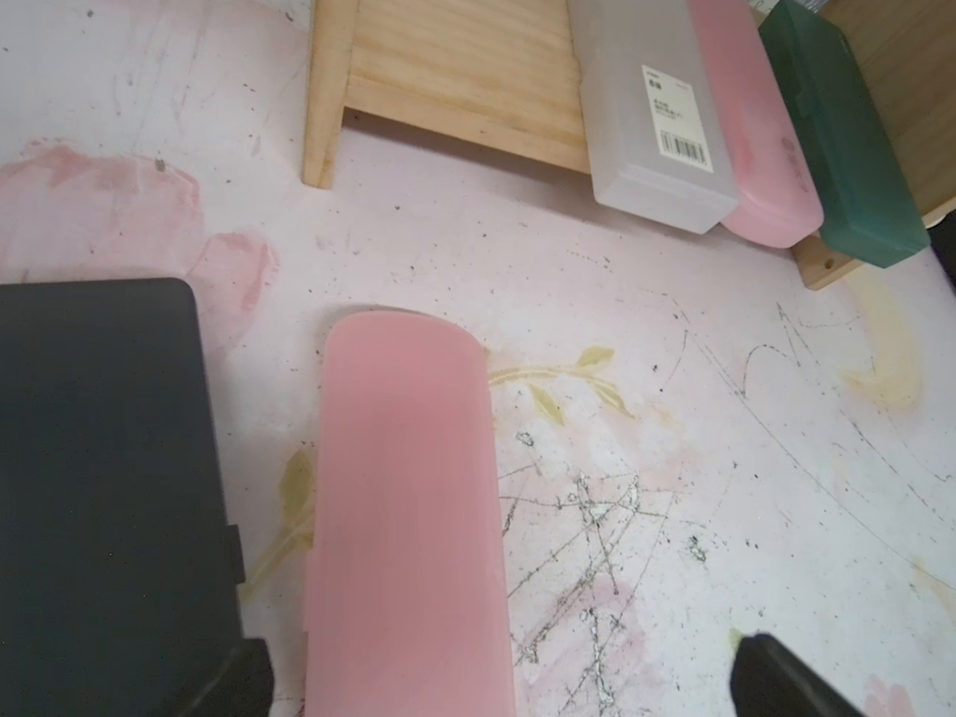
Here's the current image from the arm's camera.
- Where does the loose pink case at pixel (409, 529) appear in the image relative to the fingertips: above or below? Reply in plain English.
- The loose pink case at pixel (409, 529) appears above the fingertips in the image.
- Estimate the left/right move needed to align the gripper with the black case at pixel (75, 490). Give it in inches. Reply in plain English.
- To line the gripper up with the black case at pixel (75, 490), it needs to move 5.1 in to the left.
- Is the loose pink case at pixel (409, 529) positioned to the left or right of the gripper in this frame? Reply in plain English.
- Relative to the end effector, the loose pink case at pixel (409, 529) falls on the left.
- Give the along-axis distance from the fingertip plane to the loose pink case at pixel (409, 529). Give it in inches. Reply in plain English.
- Along the tool axis, the loose pink case at pixel (409, 529) sits beyond the tool tip by 3.4 in.
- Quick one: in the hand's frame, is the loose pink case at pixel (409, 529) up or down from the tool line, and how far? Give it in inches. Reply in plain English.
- The TCP, moving up or down in the end effector's frame to center on the loose pink case at pixel (409, 529), needs to go 1.8 in down.
